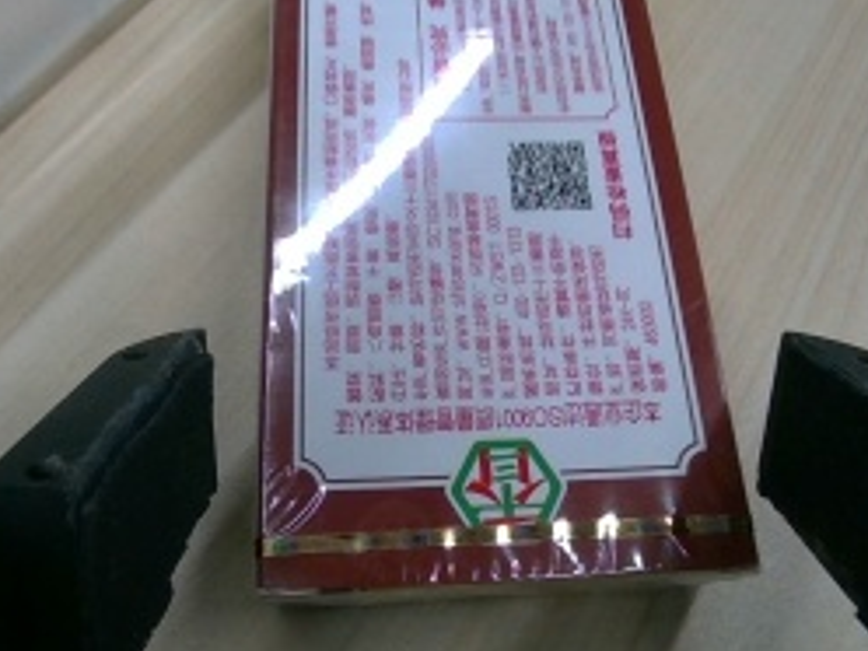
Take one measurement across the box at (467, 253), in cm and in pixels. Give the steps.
Physical size ≈ 5.7 cm
Edges: (271, 253), (694, 253)
Size in pixels = 694 - 271 = 423 px
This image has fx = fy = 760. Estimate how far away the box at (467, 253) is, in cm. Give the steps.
Depth = focal length · physical size / size in pixels = 760 · 5.7 / 423 = 10.2 cm
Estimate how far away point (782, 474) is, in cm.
8.9
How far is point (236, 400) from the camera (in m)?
0.119
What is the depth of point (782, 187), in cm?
13.9
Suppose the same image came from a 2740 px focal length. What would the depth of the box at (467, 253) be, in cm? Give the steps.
Depth = focal length · physical size / size in pixels = 2740 · 5.7 / 423 = 36.9 cm
